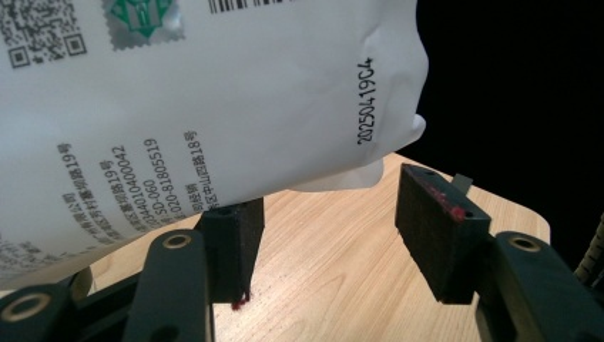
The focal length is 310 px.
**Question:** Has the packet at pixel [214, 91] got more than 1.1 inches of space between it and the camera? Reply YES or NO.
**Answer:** YES

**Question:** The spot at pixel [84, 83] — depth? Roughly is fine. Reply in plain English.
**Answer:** Approximately 3 inches.

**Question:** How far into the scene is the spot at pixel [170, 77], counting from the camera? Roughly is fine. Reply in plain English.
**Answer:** 3 inches from the camera.

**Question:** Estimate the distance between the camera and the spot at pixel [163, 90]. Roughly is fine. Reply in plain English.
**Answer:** It's 3 inches away.

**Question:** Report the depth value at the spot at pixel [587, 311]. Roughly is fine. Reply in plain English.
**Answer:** Approximately 2 inches.

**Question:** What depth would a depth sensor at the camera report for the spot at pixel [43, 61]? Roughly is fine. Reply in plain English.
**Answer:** 3 inches, roughly.

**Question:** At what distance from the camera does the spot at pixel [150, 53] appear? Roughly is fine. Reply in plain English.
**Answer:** Roughly 3 inches.

